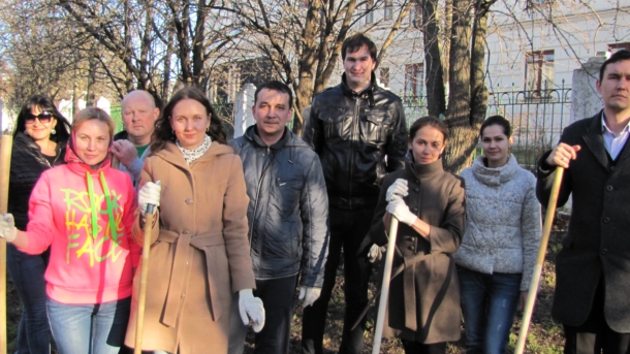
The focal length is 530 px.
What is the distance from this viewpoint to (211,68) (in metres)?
7.34

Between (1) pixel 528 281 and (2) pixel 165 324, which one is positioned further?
(1) pixel 528 281

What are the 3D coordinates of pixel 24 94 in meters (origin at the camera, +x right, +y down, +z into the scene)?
(-5.66, -1.61, 10.47)

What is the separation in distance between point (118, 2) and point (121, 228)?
3.98 meters

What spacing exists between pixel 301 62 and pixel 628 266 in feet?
13.5

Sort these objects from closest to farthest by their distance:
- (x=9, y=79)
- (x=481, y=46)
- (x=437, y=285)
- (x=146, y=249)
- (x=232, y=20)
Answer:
(x=146, y=249) → (x=437, y=285) → (x=481, y=46) → (x=232, y=20) → (x=9, y=79)

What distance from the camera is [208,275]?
2.47 meters

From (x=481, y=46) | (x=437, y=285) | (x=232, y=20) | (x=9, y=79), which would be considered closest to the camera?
(x=437, y=285)

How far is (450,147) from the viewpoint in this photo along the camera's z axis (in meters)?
5.37

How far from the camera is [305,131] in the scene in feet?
11.6

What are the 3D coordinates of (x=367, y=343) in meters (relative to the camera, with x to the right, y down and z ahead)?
(0.42, 1.34, 4.29)

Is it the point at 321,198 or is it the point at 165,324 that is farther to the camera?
the point at 321,198

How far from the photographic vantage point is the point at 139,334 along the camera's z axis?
90.6 inches

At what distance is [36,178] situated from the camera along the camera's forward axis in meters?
3.13

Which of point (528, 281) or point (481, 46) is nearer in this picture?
point (528, 281)

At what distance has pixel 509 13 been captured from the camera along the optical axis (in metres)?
5.53

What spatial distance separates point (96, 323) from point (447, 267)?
1.77m

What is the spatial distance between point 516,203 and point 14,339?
4.08 metres

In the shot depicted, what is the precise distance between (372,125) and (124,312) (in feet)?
5.89

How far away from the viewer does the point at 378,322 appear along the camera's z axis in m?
2.53

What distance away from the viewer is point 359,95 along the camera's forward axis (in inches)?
134

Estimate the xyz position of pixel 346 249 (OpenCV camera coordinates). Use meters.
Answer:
(0.20, 0.47, 3.44)

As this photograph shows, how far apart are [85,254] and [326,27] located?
3.85 metres
